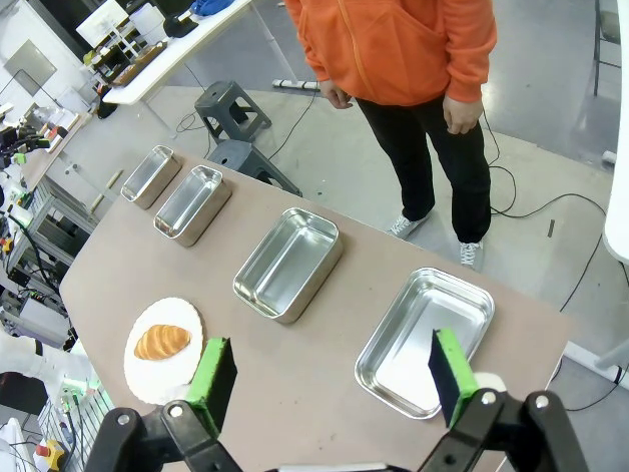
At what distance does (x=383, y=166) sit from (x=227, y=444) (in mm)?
1577

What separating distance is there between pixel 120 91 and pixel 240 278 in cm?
163.9

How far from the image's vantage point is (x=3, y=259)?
1.70 meters

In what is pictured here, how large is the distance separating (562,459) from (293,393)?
0.49 metres

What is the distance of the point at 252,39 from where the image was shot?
3.31m

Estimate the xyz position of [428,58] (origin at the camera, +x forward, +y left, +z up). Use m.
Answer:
(0.647, -0.229, 0.359)

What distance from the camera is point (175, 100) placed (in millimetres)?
3368

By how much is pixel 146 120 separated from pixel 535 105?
347.9 cm

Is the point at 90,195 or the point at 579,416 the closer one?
the point at 579,416

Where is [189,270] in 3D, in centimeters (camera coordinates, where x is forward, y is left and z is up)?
(73.7, 26.5, -7.2)

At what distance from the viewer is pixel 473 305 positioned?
459 mm

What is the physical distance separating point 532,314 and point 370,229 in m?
0.30

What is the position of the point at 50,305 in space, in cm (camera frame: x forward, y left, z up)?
(205.6, 187.4, -48.1)

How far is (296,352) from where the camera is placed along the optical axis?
54.4 centimetres

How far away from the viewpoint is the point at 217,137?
240.8cm

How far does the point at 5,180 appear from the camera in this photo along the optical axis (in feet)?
7.20

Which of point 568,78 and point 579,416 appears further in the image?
point 568,78

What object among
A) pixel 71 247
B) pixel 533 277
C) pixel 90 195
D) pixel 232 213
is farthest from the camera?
pixel 90 195

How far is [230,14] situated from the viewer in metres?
1.57

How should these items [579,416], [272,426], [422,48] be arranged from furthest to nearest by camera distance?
[579,416], [422,48], [272,426]

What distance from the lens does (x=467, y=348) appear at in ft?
1.46

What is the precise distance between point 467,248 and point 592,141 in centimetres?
90.8

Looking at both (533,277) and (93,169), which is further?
(93,169)
